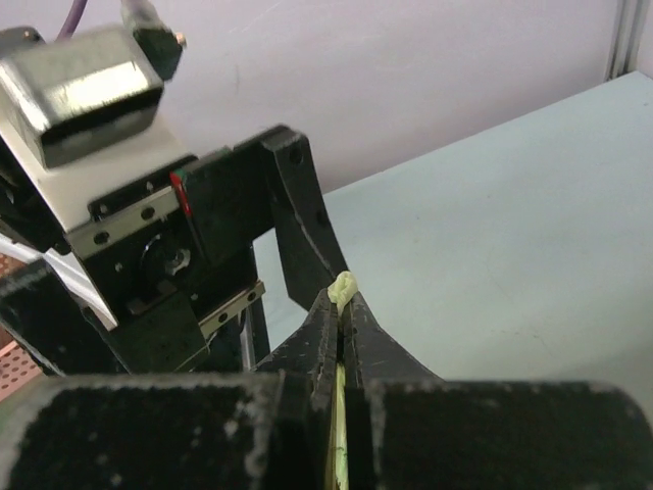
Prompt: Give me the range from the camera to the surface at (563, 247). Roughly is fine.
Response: 54 centimeters

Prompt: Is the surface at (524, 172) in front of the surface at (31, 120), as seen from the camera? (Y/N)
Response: N

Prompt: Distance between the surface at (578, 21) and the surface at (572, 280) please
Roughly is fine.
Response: 45 centimeters

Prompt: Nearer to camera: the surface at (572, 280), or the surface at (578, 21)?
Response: the surface at (572, 280)

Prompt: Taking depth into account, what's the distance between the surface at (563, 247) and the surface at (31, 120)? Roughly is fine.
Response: 57 centimeters

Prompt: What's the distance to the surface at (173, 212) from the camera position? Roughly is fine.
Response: 19 centimeters

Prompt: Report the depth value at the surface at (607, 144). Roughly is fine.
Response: 63 centimeters

